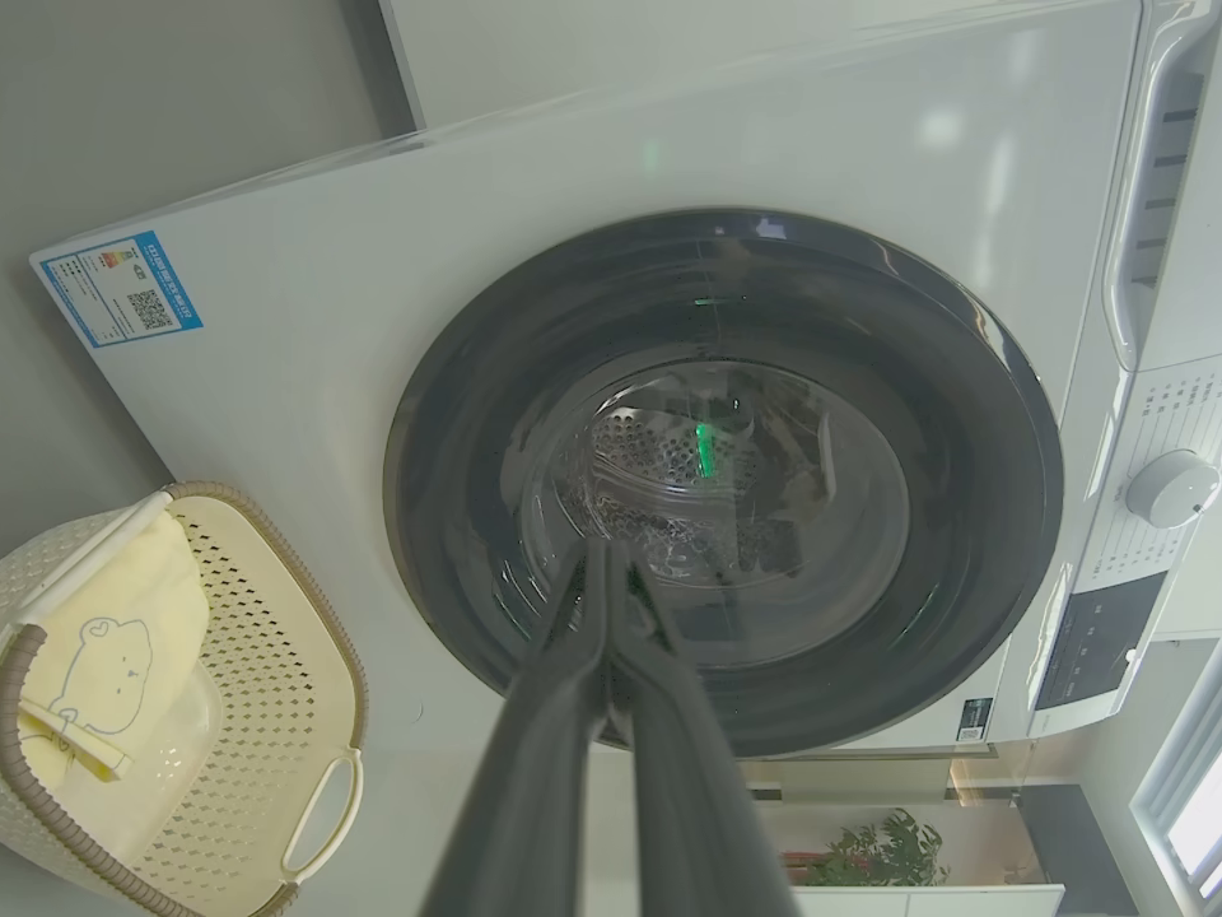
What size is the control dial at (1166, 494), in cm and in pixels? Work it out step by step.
True size ~ 5.4 cm
Edge pixels: (1145, 521), (1197, 455)
Size in pixels = sqrt((1197 - 1145)**2 + (521 - 455)**2) = 84 px
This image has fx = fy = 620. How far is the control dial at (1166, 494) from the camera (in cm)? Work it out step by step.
Depth = focal length * true size / size in pixels = 620 * 5.4 / 84 = 39.9 cm
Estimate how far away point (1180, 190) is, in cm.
33.2
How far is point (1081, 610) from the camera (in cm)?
49.8
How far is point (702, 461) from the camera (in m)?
0.482
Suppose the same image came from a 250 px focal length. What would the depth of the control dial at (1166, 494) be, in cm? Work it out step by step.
Depth = focal length * true size / size in pixels = 250 * 5.4 / 84 = 16.1 cm
